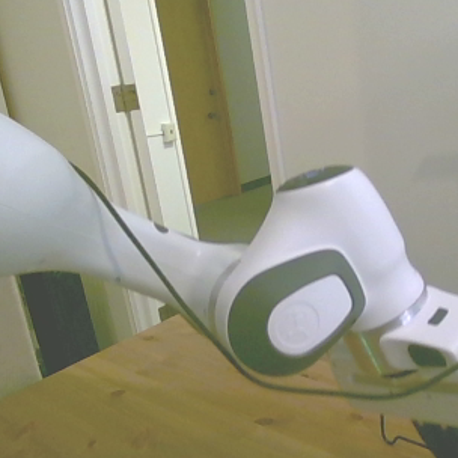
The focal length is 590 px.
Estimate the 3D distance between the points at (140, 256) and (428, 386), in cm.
27.2
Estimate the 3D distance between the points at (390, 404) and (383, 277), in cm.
15.8
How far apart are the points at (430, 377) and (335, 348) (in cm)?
10.7
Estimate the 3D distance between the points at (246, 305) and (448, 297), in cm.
17.9
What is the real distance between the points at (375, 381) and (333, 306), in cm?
15.7
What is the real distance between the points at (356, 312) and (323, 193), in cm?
9.5
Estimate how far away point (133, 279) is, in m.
0.502
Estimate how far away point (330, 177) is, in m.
0.458
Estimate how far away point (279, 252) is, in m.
0.445
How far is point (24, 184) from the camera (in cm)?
36.0
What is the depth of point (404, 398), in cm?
54.7
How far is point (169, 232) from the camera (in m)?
0.518
